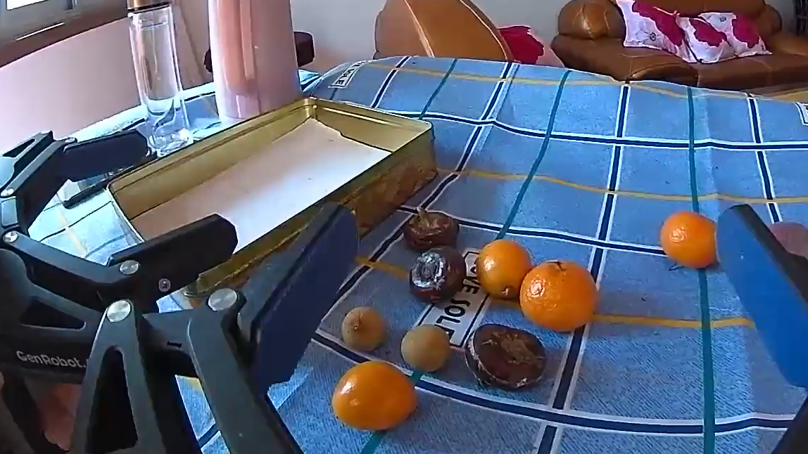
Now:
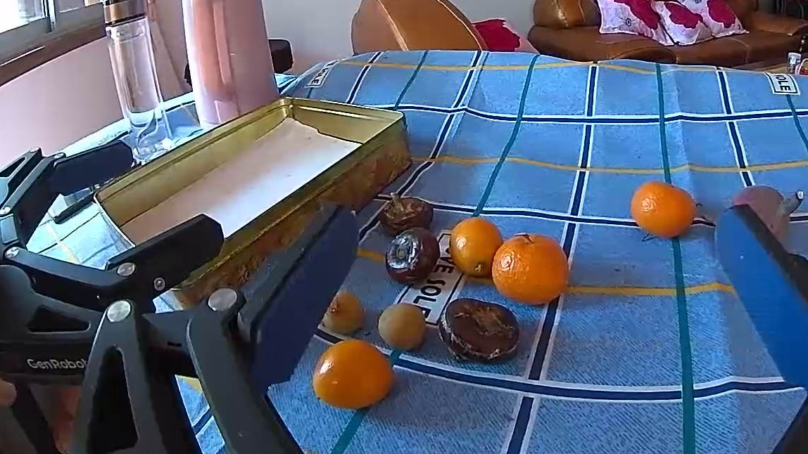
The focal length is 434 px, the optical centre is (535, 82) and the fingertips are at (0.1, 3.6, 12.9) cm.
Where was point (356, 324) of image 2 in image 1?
[377, 342]
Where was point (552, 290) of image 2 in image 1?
[579, 318]
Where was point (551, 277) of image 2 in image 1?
[580, 305]
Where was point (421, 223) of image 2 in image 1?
[448, 240]
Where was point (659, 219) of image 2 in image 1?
[688, 249]
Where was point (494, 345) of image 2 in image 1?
[521, 374]
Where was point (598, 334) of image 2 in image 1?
[624, 364]
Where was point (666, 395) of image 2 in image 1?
[687, 429]
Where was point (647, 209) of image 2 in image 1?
[678, 239]
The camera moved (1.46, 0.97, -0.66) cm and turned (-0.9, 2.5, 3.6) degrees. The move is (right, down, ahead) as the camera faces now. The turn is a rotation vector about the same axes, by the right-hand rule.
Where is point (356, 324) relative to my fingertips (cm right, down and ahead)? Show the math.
Same point in image 1: (377, 342)
Lens distortion: too large to triangulate
Estimated depth: about 20.4 cm
Right of the camera: about -10.3 cm
Down from the camera: about 13.8 cm
From the fingertips = (right, down, depth) - fingertips = (-10.3, 13.8, 20.4) - (0.1, 3.6, 12.9) = (-10.4, 10.2, 7.5) cm
Between the fingers? no
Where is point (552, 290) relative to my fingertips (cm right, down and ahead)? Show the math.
Same point in image 1: (579, 318)
Lens distortion: too large to triangulate
Estimated depth: about 23.1 cm
Right of the camera: about 1.0 cm
Down from the camera: about 12.1 cm
From the fingertips = (right, down, depth) - fingertips = (1.0, 12.1, 23.1) - (0.1, 3.6, 12.9) = (0.9, 8.5, 10.2) cm
Between the fingers? no
